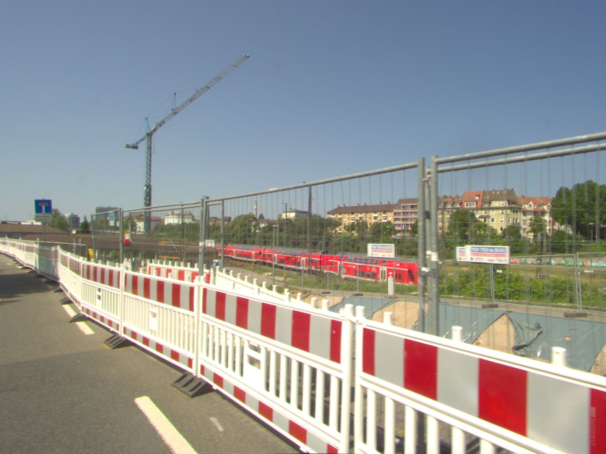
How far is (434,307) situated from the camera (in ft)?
53.6

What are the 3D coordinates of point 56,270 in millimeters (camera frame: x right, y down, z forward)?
(-7290, 1245, 11169)

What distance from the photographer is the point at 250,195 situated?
4.01m

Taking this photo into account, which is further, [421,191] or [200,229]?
[200,229]

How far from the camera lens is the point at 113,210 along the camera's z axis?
26.3ft

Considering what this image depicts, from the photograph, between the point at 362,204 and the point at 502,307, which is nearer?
the point at 362,204

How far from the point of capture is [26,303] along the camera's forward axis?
27.8 feet

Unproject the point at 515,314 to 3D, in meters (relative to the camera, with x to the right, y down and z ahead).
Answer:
(7.36, 2.94, 12.67)

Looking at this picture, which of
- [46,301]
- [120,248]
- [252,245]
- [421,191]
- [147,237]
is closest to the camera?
[421,191]

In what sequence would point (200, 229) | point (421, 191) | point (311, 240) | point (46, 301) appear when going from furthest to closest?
point (311, 240), point (46, 301), point (200, 229), point (421, 191)

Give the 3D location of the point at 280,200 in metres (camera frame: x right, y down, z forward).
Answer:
(-0.22, -0.25, 3.68)

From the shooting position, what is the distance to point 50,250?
12332mm

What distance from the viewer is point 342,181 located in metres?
2.89

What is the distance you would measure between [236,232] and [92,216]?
758cm

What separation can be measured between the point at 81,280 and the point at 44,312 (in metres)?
1.35

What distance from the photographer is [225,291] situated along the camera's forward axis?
4724 millimetres

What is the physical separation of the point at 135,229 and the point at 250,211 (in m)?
3.84

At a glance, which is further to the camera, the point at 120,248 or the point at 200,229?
the point at 120,248

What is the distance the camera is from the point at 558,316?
12.1 meters

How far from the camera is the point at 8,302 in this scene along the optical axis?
8.60m

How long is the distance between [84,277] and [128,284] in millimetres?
2199

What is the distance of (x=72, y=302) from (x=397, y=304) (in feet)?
47.7

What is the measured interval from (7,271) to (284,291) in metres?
16.8
